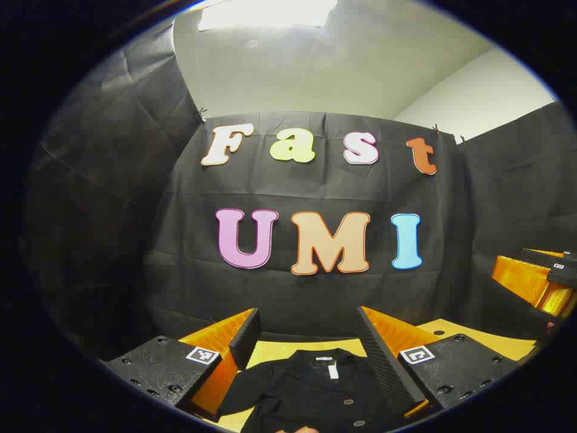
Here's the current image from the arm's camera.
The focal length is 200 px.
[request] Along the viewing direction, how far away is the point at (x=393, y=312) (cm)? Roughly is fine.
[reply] ~65 cm.
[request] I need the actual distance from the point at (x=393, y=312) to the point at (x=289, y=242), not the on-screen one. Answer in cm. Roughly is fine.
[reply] ~60 cm.
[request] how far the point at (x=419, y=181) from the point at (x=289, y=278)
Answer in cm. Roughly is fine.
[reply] ~83 cm.
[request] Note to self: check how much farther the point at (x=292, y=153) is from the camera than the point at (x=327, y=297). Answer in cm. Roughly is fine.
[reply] ~19 cm.
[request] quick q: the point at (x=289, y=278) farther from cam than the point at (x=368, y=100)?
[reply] No.
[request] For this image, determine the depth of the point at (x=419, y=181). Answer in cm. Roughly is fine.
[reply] ~79 cm.
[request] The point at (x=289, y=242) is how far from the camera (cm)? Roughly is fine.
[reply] ~78 cm.
